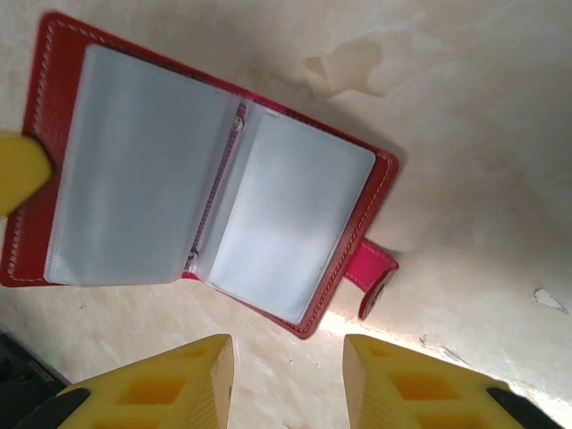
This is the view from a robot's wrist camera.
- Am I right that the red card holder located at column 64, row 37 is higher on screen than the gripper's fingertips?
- Yes.
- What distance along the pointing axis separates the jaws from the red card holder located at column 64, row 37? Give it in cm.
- It's 6.0 cm.
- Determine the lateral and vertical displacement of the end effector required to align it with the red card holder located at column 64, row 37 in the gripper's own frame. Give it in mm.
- The alignment correction needed for the red card holder located at column 64, row 37 in the gripper's own frame is 73 mm to the left and 76 mm up.
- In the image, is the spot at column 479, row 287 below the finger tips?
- No.
